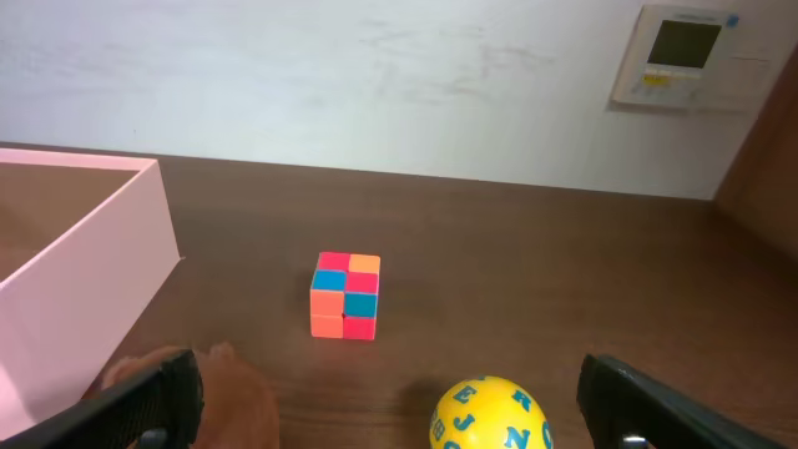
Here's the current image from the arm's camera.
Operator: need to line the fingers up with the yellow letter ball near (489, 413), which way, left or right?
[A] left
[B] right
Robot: B
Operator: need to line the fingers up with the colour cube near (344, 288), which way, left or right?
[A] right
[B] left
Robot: B
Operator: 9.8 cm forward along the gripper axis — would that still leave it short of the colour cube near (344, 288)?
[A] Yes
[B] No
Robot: A
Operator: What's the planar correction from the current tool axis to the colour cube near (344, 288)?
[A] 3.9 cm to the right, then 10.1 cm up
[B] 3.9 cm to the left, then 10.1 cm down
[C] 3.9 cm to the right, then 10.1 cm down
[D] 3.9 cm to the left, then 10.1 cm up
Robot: B
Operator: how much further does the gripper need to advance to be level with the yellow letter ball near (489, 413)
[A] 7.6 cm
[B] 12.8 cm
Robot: A
